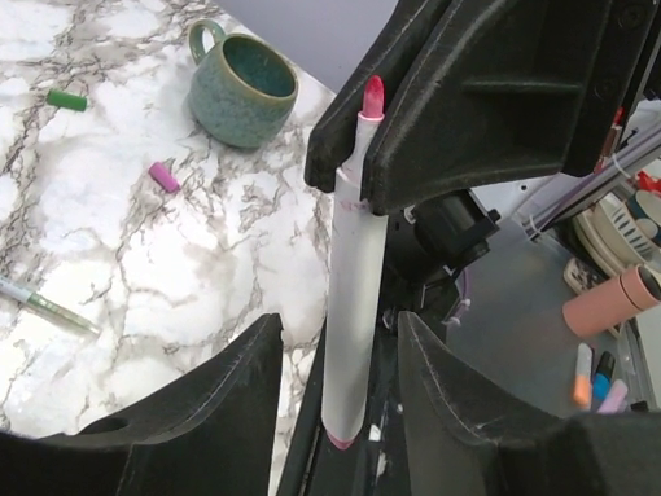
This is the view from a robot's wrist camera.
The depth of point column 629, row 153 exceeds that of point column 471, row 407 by 643 mm.
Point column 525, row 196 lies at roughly 492 mm from the camera.
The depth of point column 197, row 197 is 512 mm.
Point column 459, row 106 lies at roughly 116 mm from the camera.
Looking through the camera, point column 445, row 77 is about 105 mm away.
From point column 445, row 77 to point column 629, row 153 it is 748 mm.
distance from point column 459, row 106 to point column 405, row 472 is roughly 433 mm
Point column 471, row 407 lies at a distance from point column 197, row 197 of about 468 mm.
